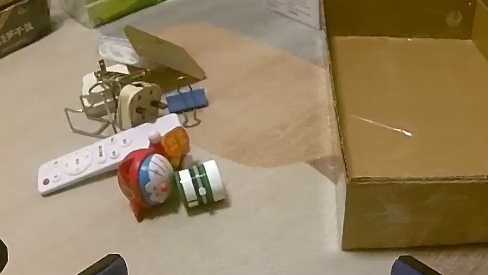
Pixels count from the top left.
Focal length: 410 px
If the arm must grab whichever item is horizontally nearer the left edge of the image, which does it take, the white remote or the green-white spool?
A) the green-white spool
B) the white remote
B
If the photo were mistakenly rotated 180 degrees and then flipped left-to-right, which side of centre would the white remote be on, right or left?
A) left
B) right
A
